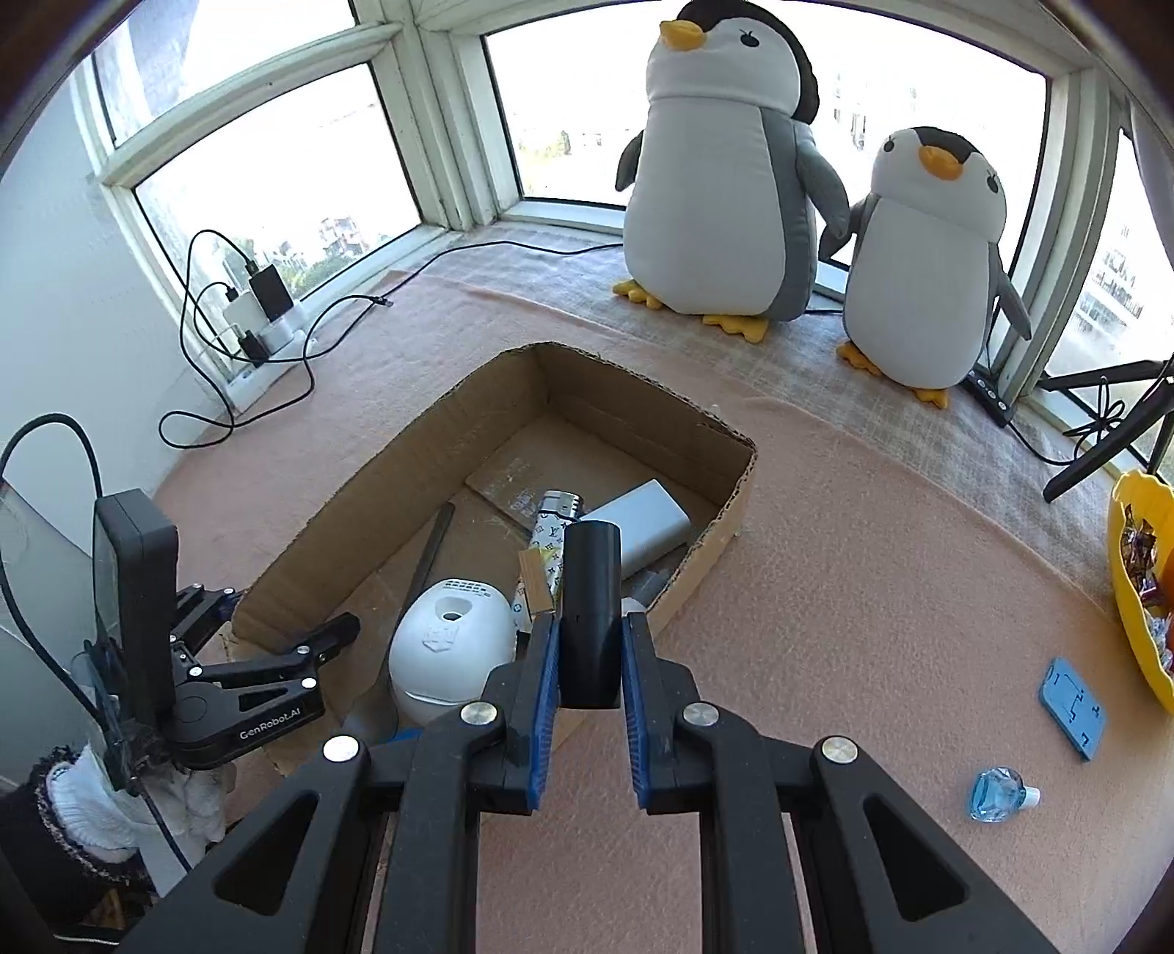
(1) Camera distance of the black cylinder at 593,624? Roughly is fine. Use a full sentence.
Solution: Relative to the camera, the black cylinder at 593,624 sits at a depth of 11cm.
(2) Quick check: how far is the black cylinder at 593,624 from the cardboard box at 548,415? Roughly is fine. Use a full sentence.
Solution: As the crow flies, the black cylinder at 593,624 to the cardboard box at 548,415 is 22cm.
